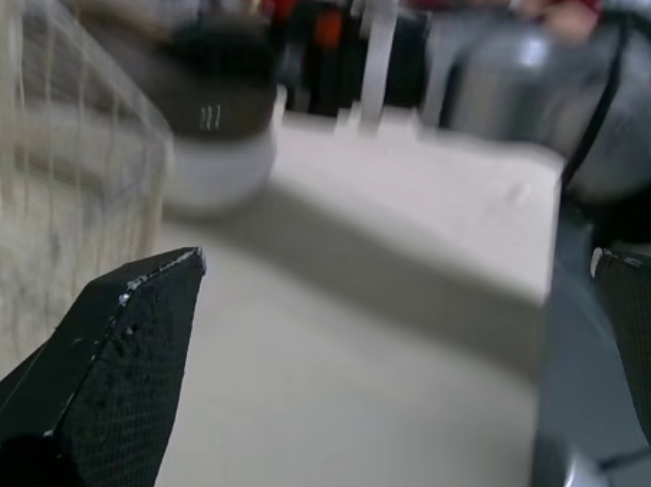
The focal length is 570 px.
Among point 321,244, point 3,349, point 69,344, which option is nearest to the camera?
point 69,344

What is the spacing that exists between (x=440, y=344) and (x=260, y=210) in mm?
127

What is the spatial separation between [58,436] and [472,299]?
0.32 meters

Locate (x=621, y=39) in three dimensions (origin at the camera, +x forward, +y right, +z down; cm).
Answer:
(26.4, 14.3, -9.9)

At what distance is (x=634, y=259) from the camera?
0.302ft

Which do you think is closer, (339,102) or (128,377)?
(128,377)

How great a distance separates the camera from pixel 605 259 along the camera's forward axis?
10.2 cm

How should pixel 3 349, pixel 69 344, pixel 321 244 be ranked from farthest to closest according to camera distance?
1. pixel 321 244
2. pixel 3 349
3. pixel 69 344

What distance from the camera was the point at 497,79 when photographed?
0.26 meters

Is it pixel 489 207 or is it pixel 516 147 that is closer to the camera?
pixel 516 147

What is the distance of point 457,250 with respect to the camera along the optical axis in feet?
1.24

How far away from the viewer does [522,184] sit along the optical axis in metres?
0.46

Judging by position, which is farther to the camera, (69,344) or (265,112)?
(265,112)

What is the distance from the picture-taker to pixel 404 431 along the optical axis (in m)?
0.27

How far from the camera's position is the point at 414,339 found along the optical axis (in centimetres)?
31.1

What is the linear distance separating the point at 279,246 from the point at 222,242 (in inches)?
1.28

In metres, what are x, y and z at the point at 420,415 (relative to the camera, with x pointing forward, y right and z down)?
(0.281, 0.047, 0.084)

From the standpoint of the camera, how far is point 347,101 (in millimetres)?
284

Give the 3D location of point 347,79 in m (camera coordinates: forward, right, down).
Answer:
(0.276, 0.011, -0.080)

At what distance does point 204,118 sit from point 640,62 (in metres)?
0.21

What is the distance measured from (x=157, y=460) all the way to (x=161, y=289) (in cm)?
2.4

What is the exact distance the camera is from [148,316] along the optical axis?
0.08 metres

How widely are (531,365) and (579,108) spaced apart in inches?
5.98
